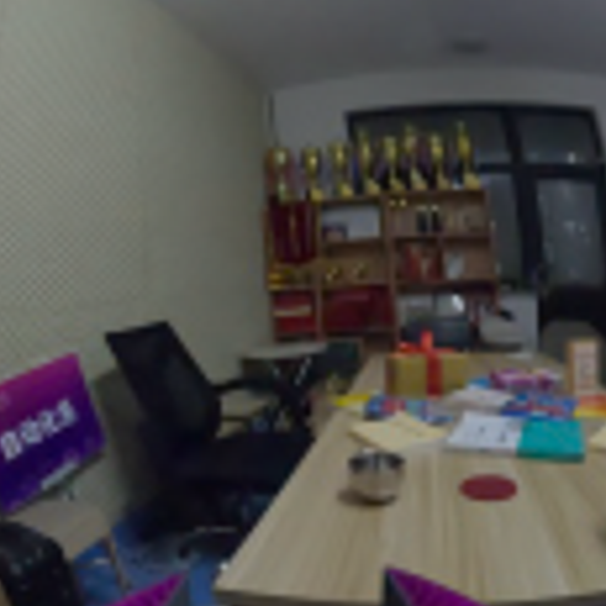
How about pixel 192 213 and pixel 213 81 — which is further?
pixel 213 81

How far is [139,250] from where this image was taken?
2.118 meters

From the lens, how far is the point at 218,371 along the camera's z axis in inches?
111.81

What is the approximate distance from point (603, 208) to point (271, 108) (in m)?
2.993

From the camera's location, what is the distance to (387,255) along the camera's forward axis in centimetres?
350.3

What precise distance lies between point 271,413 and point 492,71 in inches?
133.73

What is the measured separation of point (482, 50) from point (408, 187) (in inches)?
55.00

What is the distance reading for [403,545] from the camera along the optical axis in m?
0.475

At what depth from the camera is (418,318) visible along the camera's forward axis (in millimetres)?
2881

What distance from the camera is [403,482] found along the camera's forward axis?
65.5cm

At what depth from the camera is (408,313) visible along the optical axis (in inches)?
137.69

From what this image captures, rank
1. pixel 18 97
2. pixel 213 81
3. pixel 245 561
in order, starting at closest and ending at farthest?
pixel 245 561
pixel 18 97
pixel 213 81

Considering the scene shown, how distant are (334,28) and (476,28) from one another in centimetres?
102.8

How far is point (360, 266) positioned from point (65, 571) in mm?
3046

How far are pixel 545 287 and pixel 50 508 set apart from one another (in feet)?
12.046

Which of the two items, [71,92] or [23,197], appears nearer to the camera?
[23,197]

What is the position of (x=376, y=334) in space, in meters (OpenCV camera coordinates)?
(0.584, 0.239, 3.622)

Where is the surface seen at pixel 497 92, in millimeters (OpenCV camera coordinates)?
(1650, -1904, 3405)

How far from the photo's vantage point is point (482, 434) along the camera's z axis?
2.605 feet

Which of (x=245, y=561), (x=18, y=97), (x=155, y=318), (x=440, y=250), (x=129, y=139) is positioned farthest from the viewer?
(x=440, y=250)

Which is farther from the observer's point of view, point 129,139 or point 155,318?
point 155,318

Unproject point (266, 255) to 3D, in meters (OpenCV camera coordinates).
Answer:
(-0.293, -0.390, 3.709)

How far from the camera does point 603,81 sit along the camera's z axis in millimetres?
3111
